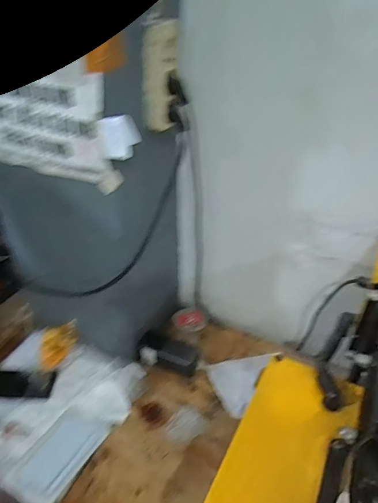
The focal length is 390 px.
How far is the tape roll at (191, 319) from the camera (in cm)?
90.6
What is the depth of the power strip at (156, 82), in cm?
60.5
